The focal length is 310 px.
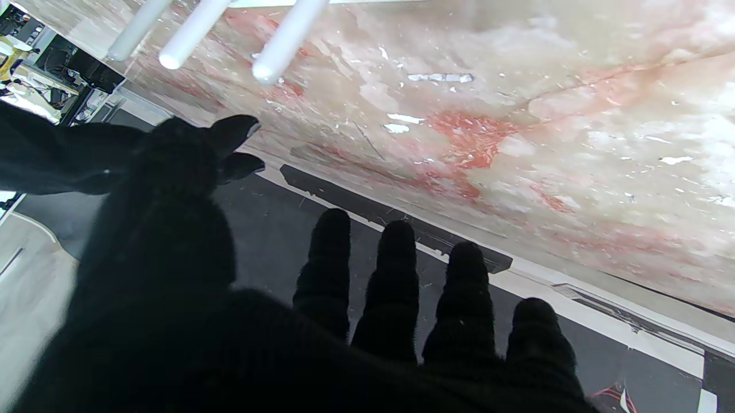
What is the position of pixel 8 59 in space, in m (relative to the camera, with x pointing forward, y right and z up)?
(1.741, -2.070, 0.813)

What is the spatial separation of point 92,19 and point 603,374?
900mm

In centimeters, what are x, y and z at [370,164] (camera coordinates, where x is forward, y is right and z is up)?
(48.4, 0.1, 5.8)

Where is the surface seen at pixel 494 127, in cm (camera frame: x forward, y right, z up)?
(25.5, 10.1, 6.1)

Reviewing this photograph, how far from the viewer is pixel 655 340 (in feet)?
1.45

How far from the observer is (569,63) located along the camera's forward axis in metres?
0.17

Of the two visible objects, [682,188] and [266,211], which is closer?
[682,188]

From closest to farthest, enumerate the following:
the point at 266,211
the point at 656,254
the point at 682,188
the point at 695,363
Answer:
the point at 682,188
the point at 656,254
the point at 695,363
the point at 266,211

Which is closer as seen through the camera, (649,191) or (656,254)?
(649,191)

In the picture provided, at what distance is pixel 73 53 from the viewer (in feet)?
6.38

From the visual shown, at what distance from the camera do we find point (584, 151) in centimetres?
23.3

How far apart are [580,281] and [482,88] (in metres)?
0.42

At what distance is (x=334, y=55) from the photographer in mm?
257

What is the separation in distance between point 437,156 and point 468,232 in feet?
0.86

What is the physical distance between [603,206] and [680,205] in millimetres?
59

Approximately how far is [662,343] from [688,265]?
188mm

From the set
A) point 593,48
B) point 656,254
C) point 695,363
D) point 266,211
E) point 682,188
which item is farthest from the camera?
point 266,211

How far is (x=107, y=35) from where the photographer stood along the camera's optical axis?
480 millimetres

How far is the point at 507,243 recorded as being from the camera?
53.6 centimetres

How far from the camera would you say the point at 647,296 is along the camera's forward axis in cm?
45.2

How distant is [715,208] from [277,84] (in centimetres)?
40.7

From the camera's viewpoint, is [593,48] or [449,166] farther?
[449,166]

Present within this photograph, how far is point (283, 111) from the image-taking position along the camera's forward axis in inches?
17.32
